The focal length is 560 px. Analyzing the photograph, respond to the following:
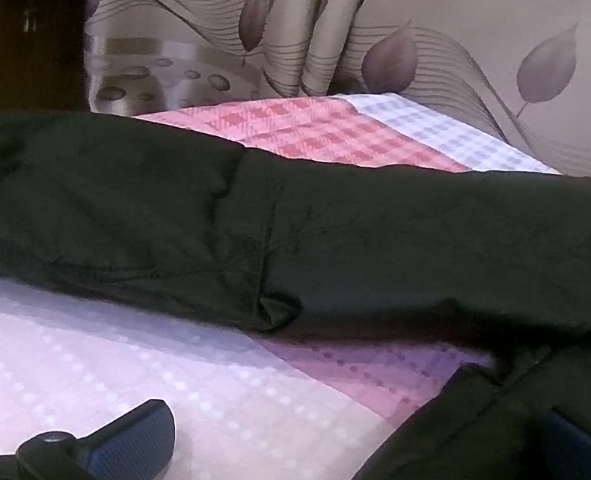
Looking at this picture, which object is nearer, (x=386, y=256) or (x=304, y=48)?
(x=386, y=256)

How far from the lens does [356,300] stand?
0.186 metres

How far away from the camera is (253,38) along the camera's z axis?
66.0cm

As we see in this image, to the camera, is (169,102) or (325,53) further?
(169,102)

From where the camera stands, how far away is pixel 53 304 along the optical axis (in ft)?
0.626

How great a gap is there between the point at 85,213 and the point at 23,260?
31mm

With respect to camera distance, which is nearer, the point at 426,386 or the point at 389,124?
the point at 426,386

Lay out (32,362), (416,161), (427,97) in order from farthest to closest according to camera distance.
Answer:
(427,97) → (416,161) → (32,362)

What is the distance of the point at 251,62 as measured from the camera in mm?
675

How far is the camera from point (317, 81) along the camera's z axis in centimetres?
57.8

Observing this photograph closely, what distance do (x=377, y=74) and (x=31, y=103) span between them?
0.509m

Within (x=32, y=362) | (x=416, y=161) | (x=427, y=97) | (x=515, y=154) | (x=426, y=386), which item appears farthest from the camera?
(x=427, y=97)

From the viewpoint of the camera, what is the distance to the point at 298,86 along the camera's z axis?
1.946 ft

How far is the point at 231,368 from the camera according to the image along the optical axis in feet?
0.613

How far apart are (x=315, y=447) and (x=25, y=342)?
105 mm

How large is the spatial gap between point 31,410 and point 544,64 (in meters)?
0.530

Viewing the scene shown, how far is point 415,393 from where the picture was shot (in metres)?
0.193

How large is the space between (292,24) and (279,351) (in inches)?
17.80

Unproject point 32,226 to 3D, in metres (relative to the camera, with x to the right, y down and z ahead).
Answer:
(-0.093, -0.006, 0.179)

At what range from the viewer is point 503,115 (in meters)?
0.540

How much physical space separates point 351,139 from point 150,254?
24.6 centimetres

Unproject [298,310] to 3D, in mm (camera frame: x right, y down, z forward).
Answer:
(1, 24, 188)

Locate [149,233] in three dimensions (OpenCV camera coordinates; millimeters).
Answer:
(-53, -3, 196)
